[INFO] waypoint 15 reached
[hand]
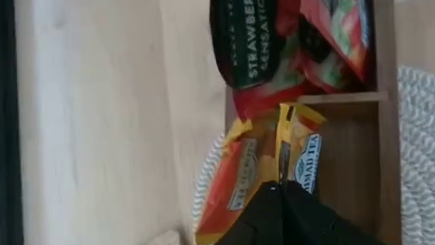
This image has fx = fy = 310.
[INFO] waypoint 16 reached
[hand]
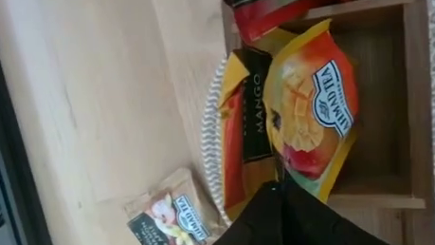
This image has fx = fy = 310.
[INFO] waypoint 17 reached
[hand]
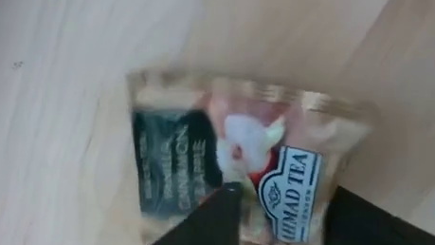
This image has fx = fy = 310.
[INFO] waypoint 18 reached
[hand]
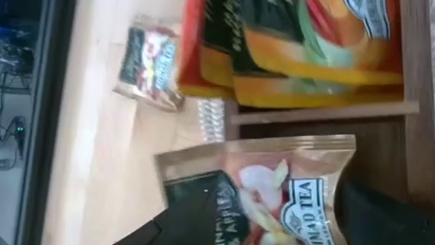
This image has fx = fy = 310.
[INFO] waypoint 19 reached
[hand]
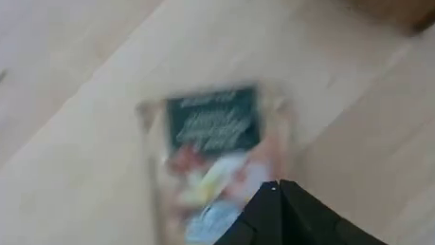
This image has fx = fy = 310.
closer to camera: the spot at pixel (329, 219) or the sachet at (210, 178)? spot at pixel (329, 219)
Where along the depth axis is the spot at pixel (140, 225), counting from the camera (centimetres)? 14.1
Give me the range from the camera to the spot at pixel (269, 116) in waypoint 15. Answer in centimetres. 11.9
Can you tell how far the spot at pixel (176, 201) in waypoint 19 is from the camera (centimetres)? 13.8
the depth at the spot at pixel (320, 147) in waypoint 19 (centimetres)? 12.9
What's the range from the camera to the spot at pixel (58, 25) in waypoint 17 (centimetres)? 9.4
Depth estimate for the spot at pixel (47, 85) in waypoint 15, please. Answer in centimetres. 28.3
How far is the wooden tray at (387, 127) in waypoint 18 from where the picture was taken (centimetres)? 9.3
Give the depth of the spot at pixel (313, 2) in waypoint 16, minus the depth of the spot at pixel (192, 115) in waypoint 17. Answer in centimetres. 2.9
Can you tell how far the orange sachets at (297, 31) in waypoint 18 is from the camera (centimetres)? 10.2
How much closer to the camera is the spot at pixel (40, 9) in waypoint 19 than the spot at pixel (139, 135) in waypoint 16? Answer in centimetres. 7.4
